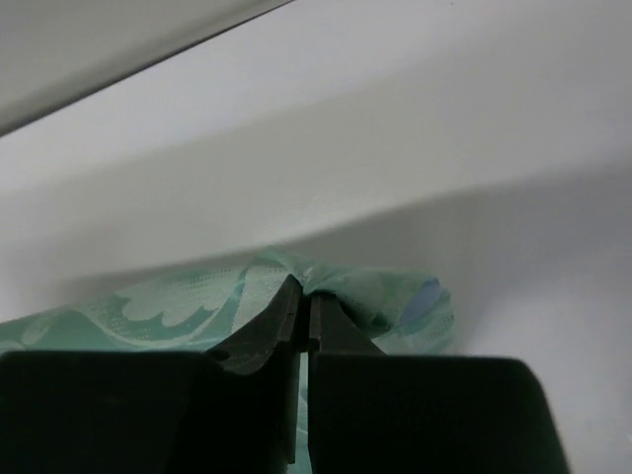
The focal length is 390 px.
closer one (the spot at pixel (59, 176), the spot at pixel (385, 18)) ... spot at pixel (385, 18)
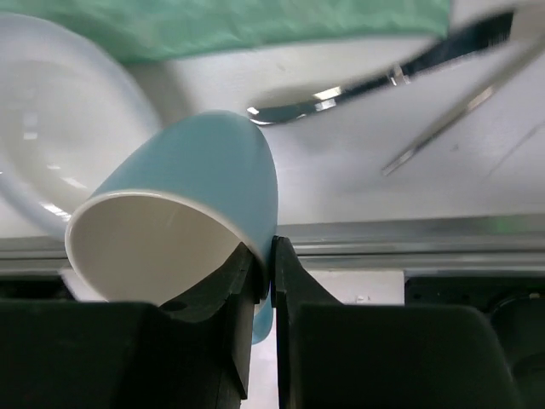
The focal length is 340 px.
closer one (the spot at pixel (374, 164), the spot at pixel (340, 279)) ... spot at pixel (374, 164)
